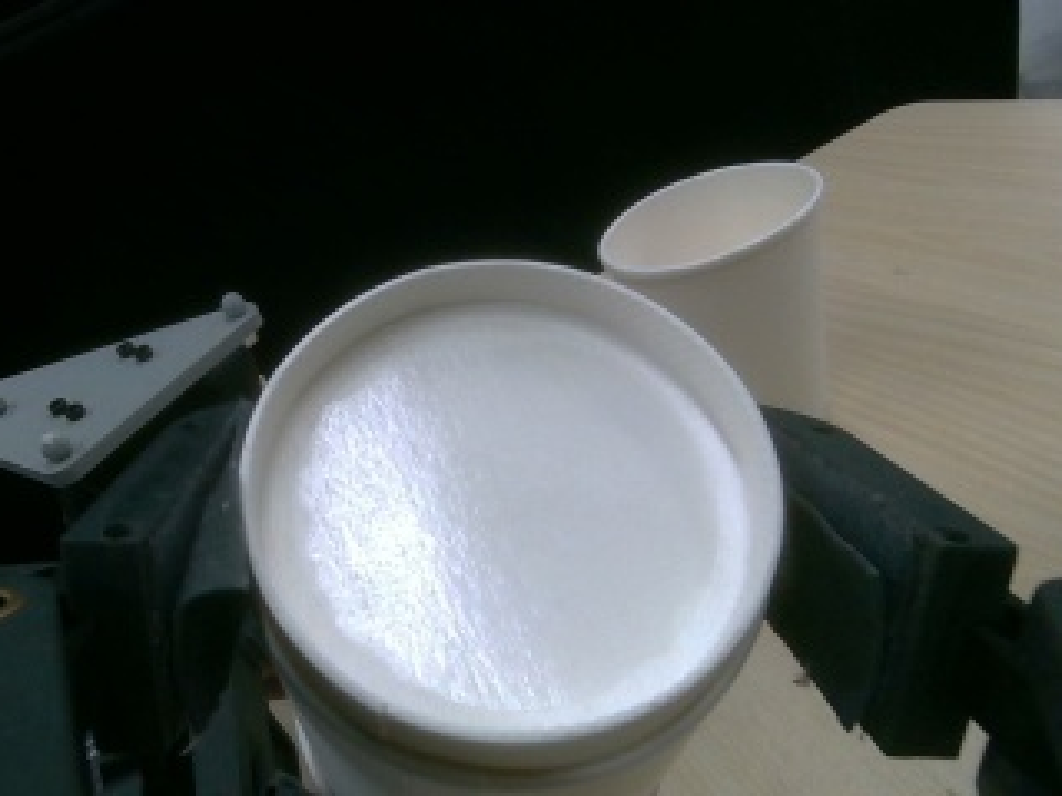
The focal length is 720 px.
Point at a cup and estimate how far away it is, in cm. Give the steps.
Pixel: (509, 472)
Edges: (243, 527), (781, 527)
Size in the image = 781 - 243 = 538 px
Actual size ≈ 5.7 cm
Depth = focal length * actual size / size in the image = 720 * 5.7 / 538 = 7.6 cm
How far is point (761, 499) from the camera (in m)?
0.079
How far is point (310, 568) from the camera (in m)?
0.077
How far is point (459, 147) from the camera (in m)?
0.762
